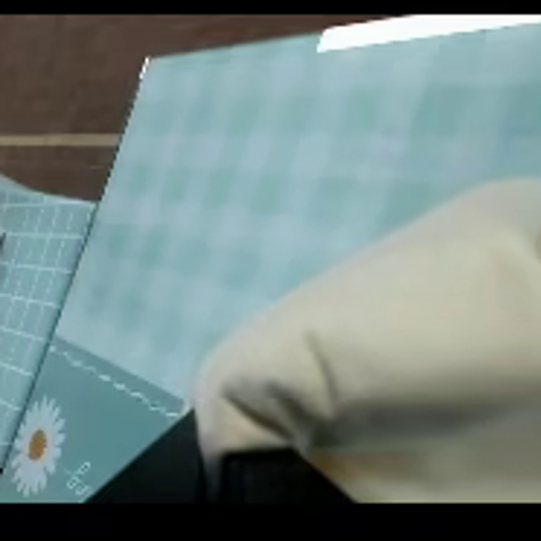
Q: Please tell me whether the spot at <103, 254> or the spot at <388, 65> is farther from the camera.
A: the spot at <103, 254>
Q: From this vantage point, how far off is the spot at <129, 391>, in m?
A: 0.714 meters
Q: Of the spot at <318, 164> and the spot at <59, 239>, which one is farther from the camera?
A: the spot at <59, 239>
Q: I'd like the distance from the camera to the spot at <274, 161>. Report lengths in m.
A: 0.645 meters
